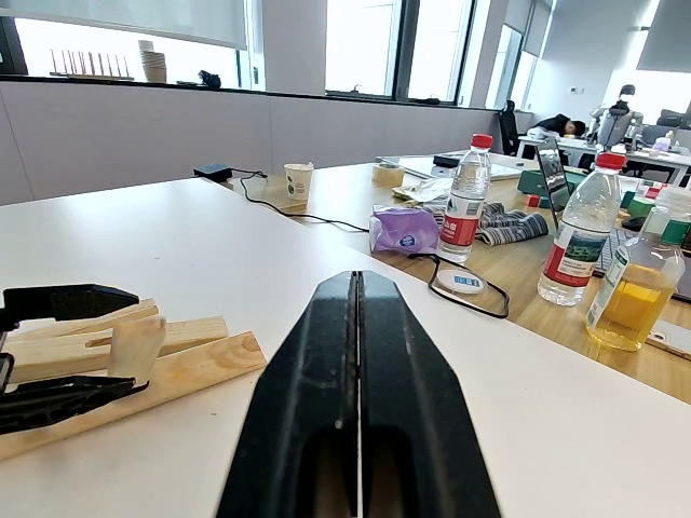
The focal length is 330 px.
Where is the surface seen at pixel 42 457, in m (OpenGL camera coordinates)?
(-0.231, -0.141, -0.239)

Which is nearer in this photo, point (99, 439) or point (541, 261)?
point (99, 439)

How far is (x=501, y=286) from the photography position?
0.546 m

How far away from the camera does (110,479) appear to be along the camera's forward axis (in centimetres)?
23.0

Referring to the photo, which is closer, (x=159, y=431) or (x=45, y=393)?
(x=45, y=393)

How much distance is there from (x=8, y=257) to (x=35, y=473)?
1.363ft

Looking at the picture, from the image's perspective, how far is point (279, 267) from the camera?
1.693 ft

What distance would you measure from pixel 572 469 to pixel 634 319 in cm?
23.8

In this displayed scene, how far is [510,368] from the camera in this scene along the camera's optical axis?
0.357 meters

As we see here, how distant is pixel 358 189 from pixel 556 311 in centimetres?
67.3

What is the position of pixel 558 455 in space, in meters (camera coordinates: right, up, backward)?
(0.168, -0.156, -0.271)

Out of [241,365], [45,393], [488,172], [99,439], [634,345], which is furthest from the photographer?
[488,172]

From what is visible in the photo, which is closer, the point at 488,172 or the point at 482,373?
the point at 482,373

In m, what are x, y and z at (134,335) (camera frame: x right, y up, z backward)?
(-0.159, -0.049, -0.237)

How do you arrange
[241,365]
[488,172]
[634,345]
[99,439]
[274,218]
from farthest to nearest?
1. [274,218]
2. [488,172]
3. [634,345]
4. [241,365]
5. [99,439]

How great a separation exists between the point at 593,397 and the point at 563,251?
225mm

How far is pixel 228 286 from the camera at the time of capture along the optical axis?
459 millimetres

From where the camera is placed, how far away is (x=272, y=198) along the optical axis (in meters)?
0.846

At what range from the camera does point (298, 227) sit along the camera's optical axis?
0.670m

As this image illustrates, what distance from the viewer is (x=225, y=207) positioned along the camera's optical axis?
2.433 ft

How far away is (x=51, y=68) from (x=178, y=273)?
161.6 cm

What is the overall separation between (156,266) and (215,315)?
0.168 meters

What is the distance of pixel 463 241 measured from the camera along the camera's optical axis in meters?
0.587
